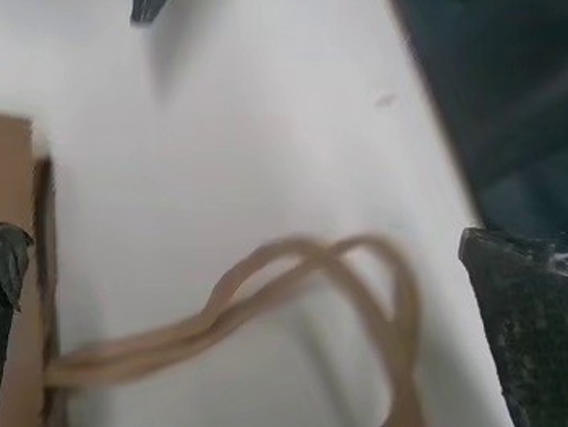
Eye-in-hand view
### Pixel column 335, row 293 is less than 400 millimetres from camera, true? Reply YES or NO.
YES

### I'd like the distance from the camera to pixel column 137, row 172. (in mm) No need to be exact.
I'd say 179 millimetres.

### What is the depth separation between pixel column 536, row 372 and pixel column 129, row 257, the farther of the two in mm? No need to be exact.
Something like 81 millimetres.

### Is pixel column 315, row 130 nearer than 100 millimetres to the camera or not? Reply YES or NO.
NO

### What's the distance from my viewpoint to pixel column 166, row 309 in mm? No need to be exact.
Close to 163 millimetres.

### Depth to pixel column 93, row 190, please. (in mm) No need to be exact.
It's about 177 millimetres away.

